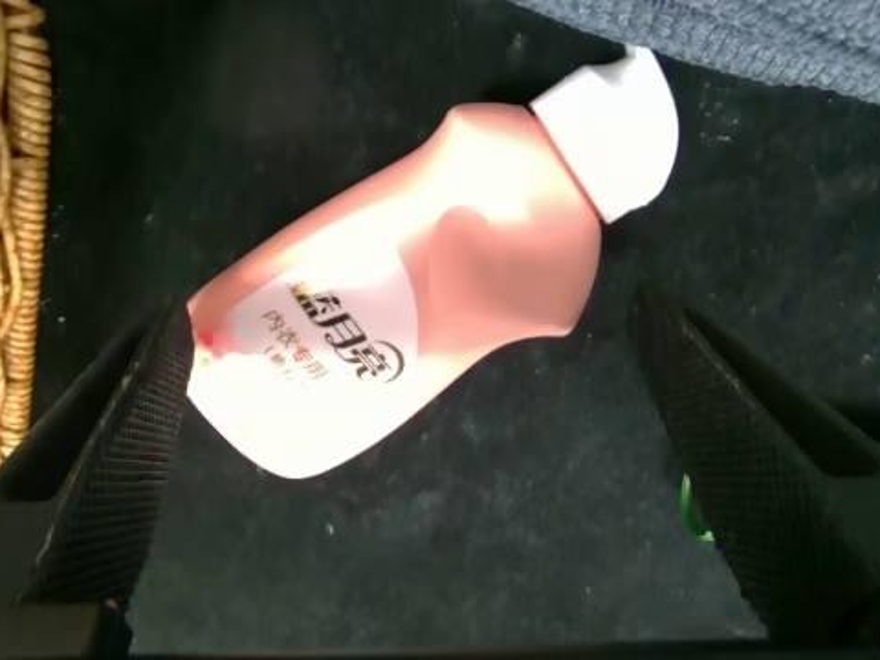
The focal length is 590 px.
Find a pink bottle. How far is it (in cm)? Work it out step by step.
Location: (433, 268)
Opposite edges: (216, 428), (672, 105)
Size in pixels = sqrt((672 - 216)^2 + (428 - 105)^2) = 559 px
Actual size ≈ 11.2 cm
Distance = focal length * actual size / size in pixels = 590 * 11.2 / 559 = 11.8 cm
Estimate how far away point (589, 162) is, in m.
0.107
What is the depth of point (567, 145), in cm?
10.7
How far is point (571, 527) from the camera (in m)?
0.167
